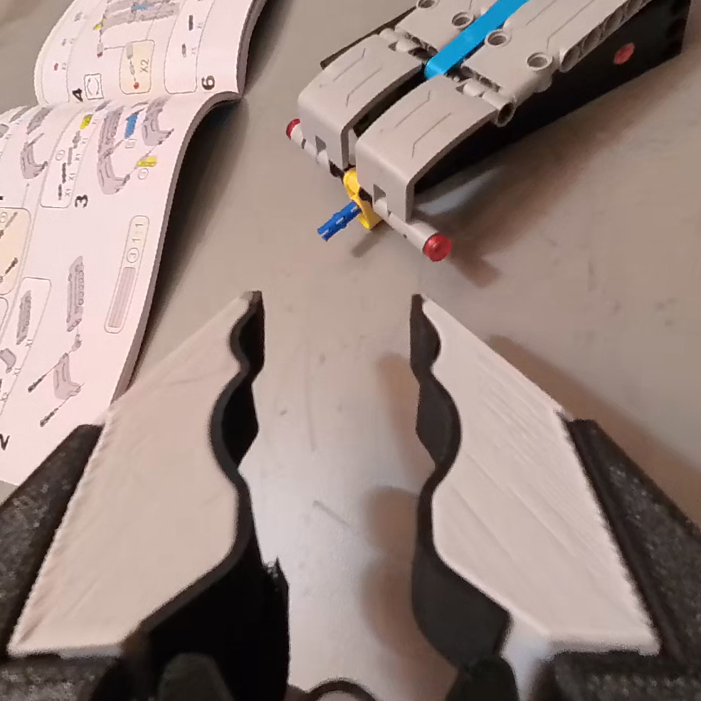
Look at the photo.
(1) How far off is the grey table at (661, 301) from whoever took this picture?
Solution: 6.3 inches
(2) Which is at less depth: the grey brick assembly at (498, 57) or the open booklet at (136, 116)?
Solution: the grey brick assembly
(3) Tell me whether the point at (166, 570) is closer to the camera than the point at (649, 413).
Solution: yes
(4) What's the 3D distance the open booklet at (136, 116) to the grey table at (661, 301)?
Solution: 8.4 inches
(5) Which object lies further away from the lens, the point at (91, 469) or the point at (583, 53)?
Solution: the point at (583, 53)
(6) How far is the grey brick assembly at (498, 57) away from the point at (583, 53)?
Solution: 0.9 inches
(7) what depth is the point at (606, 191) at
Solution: 7.0 inches
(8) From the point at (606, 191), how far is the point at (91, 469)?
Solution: 6.5 inches
